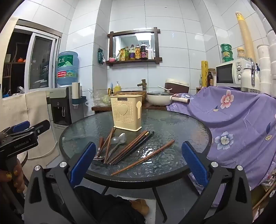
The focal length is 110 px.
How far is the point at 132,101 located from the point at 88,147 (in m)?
0.358

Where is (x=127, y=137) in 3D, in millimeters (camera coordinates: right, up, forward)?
(-40, -104, 420)

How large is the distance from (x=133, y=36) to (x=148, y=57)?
462mm

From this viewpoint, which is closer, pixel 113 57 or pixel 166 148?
pixel 166 148

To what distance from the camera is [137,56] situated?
4.181 feet

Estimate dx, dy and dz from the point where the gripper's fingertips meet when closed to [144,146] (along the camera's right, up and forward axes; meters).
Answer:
(0.022, -0.083, 0.215)

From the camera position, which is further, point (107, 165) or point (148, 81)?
point (148, 81)

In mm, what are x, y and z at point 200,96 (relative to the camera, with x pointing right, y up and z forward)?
(705, 165, 1036)

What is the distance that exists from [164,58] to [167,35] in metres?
0.382

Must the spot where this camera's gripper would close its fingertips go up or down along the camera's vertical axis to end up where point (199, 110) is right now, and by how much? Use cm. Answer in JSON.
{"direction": "up", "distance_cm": 4.2}

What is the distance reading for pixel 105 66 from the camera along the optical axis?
1.372 metres

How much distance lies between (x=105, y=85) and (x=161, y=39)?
1.071m

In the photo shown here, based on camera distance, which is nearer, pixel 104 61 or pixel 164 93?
pixel 164 93

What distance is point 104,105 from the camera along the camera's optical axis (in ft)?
3.732

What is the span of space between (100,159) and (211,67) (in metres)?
1.545

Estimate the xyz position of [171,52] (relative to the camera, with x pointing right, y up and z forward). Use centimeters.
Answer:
(47.4, 82.1, 126.6)

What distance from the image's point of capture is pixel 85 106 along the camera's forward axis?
1.183 m

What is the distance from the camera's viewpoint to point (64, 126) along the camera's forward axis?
3.137 ft

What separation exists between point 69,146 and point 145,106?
0.802m

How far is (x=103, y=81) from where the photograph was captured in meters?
1.366

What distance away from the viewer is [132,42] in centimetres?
131.9

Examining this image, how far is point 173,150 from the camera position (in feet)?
1.010

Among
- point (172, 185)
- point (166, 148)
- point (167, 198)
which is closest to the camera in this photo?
point (166, 148)

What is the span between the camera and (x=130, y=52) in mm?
1279

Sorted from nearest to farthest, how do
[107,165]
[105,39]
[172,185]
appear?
[107,165]
[172,185]
[105,39]

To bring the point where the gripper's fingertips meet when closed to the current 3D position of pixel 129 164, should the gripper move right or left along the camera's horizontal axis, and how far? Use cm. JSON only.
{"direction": "left", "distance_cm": 2.3}

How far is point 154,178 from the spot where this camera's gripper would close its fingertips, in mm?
136
